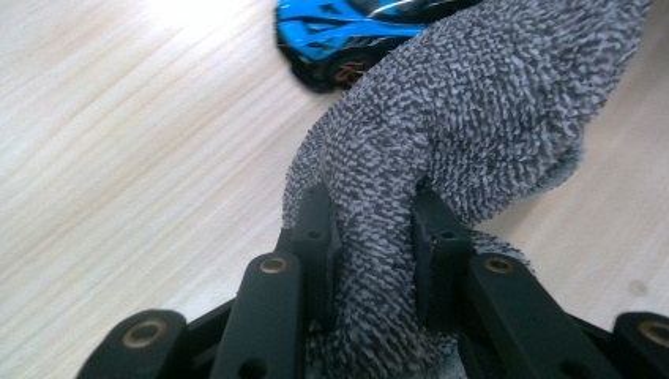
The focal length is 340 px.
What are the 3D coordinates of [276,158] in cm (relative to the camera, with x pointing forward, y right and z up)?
(14.6, -2.5, 1.3)

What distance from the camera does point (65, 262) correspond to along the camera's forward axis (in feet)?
0.442

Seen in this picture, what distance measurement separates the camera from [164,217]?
0.458 feet

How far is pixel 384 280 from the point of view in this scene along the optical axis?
7.1cm

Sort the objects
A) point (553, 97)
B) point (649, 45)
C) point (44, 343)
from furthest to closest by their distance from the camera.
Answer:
point (649, 45)
point (44, 343)
point (553, 97)

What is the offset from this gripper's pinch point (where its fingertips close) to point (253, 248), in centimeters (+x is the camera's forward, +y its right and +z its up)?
(2.1, -4.2, -1.6)

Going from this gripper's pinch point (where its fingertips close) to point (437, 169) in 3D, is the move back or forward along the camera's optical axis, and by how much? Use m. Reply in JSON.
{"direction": "back", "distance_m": 0.031}

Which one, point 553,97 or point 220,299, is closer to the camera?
point 553,97

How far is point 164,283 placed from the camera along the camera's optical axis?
13.1cm

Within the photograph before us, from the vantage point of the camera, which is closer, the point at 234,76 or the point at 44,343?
the point at 44,343

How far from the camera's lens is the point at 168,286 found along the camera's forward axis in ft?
0.429

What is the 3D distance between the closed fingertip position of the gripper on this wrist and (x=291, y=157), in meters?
0.048

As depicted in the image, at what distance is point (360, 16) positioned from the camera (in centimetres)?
14.0

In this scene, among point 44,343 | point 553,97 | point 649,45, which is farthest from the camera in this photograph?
point 649,45

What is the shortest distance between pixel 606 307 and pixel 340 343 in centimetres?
11.2

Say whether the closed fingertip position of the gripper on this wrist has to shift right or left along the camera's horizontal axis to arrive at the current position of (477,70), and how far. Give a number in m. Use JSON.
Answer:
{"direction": "right", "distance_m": 0.022}

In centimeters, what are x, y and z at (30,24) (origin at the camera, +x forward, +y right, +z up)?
(17.3, -15.4, 8.4)

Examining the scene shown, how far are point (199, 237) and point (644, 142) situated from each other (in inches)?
7.43

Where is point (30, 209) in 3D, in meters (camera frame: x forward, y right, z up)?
(0.142, -0.127, -0.008)

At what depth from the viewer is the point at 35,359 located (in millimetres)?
124

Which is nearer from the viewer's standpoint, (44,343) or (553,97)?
(553,97)

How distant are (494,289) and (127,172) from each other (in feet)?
0.485

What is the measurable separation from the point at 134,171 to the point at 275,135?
62 mm

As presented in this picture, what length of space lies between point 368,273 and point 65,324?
0.413 ft

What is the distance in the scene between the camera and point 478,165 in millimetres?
82

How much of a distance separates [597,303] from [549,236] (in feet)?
0.092

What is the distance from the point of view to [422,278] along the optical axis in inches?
2.87
